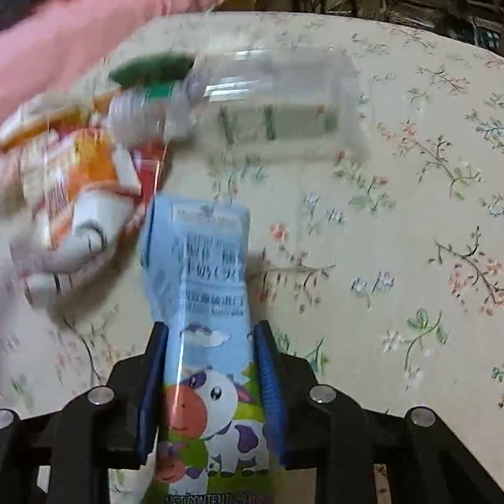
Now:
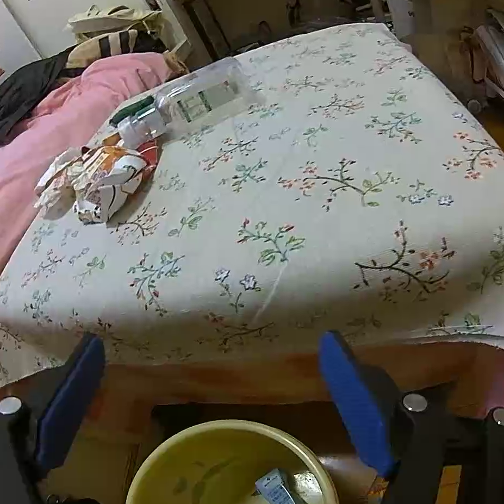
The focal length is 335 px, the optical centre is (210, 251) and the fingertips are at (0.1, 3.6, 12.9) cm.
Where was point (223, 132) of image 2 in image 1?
[279, 200]
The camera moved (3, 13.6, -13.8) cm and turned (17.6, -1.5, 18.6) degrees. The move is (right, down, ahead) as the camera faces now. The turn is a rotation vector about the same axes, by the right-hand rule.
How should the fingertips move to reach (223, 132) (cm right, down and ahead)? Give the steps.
Same point in image 1: (279, 200)
Lens distortion: small
Without the rotation = (279, 200) rotated by (-17.6, 1.5, -18.6) degrees = (284, 281)
Parallax in y = 281 - 132 = 149 px
Pixels from centre = 281 - 251 = 30 px
Depth = (focal length * move down - pixels from centre * move ahead) / parallax = (335 * 13.6 - 30 * (-13.8)) / 149 = (4556 - (-414)) / 149 = 4970 / 149 = 33.4 cm
Right of the camera ~ 1.3 cm
Down from the camera ~ -12.4 cm
From the fingertips = (right, down, depth) - fingertips = (1.3, -12.4, 33.4) - (0.1, 3.6, 12.9) = (1.2, -16.0, 20.5) cm
Is that point where the fingertips would close? no
